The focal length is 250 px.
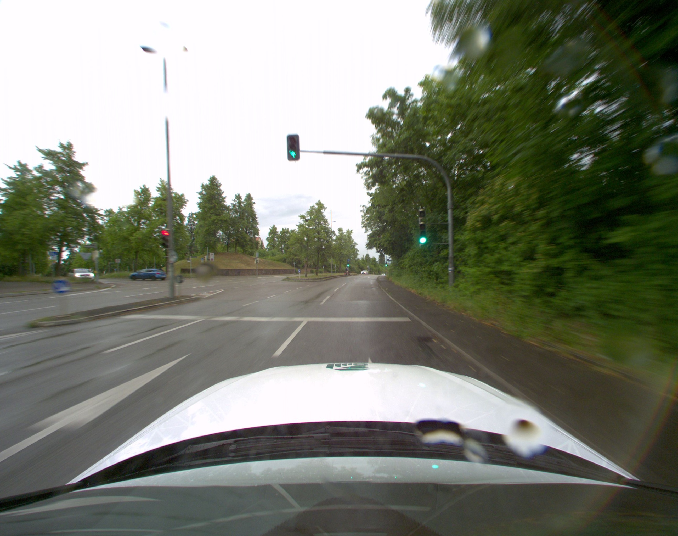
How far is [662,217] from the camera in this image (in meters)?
3.43

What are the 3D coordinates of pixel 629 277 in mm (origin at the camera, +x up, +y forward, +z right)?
(-181, 4091, 4603)

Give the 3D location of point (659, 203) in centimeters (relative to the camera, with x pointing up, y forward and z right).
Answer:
(91, 374, 466)

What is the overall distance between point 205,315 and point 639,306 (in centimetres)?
984

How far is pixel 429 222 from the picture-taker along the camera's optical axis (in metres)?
12.0

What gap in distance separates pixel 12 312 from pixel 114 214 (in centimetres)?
4720

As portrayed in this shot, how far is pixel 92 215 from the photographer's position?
25.9m

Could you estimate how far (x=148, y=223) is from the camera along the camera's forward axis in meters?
35.8

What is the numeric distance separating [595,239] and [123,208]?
51863 millimetres

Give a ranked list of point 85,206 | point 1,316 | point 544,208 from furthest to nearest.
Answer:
point 85,206, point 1,316, point 544,208

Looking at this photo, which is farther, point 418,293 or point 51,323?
point 418,293

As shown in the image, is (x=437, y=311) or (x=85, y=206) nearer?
(x=437, y=311)

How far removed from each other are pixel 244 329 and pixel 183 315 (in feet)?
10.8

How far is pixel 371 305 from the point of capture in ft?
34.1

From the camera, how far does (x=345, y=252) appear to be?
5703cm

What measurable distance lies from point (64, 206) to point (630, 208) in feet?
121

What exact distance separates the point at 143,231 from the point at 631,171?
43836 millimetres

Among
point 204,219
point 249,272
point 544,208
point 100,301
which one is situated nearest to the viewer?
point 544,208

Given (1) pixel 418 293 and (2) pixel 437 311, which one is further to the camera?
(1) pixel 418 293

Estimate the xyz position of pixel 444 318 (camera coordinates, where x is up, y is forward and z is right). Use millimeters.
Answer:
(-1388, 6809, 2694)

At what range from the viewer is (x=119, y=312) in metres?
8.19

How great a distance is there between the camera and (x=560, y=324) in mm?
4179

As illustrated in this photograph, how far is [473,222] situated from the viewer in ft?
25.4
